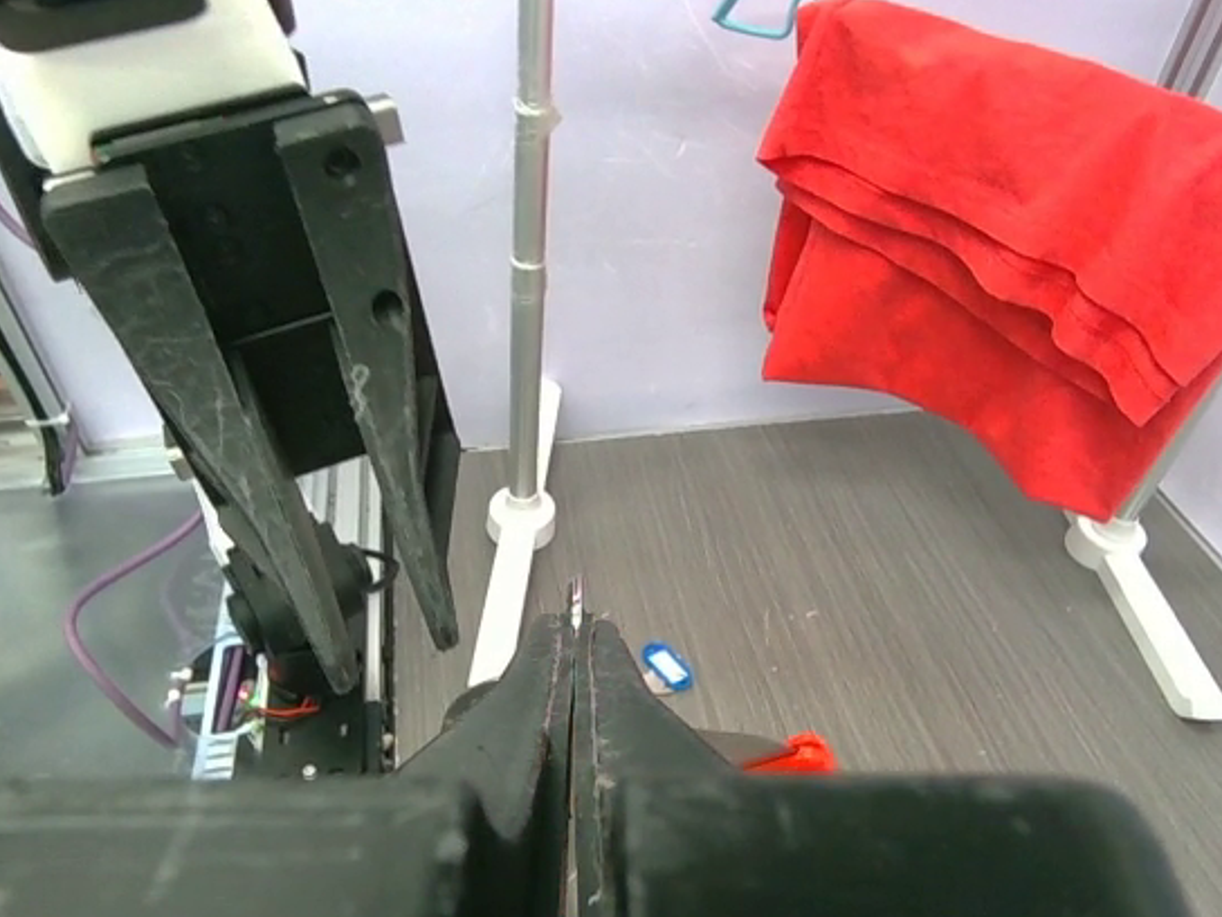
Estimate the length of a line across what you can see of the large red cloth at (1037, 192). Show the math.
Physical size: about 25.0 cm
Endpoints: (952, 418), (1087, 61)
Apparent size = sqrt((1087 - 952)^2 + (418 - 61)^2) = 382 px
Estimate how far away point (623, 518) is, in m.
0.792
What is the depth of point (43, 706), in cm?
64.2
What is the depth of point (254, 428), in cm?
20.0
